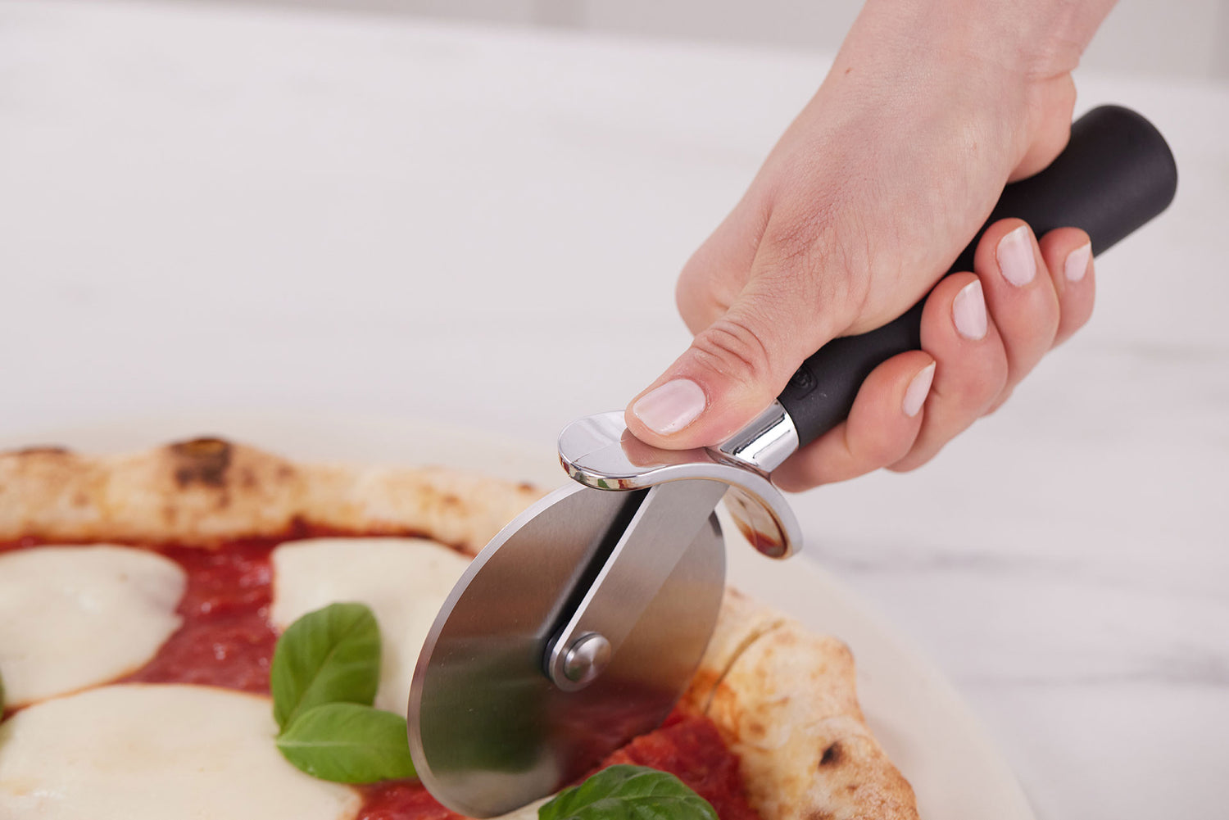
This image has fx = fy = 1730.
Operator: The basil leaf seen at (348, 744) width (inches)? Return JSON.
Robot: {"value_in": 0.7}
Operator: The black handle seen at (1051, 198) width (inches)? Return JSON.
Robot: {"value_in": 1.1}
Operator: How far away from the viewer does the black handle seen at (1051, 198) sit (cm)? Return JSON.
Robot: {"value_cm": 43.6}
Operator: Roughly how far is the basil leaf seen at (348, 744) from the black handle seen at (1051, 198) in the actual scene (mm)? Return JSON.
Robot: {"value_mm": 218}
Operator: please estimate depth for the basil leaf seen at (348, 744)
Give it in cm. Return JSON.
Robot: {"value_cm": 39.3}
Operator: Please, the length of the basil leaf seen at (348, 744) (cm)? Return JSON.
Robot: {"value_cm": 3.0}
